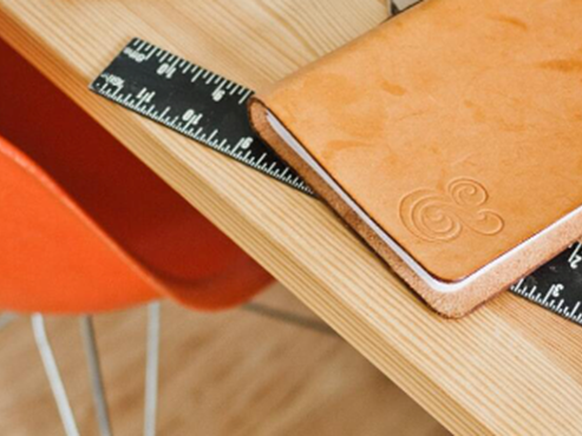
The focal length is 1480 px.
**Question:** Need depth of the black ruler near 191,106 from the camera. (Unit: mm) Return JSON.
**Answer:** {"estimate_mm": 708}

**Question:** the depth at the spot at pixel 353,57 (mm)? Return JSON.
**Answer:** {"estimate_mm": 684}

**Question:** I'd like to know the distance between the spot at pixel 67,286 and the black ruler near 191,106. (Unit: mm) Return JSON.
**Answer:** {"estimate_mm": 146}

**Question:** How far into the scene is the spot at pixel 332,235, counting from the camera (mm)? Return JSON.
**Answer:** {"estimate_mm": 672}

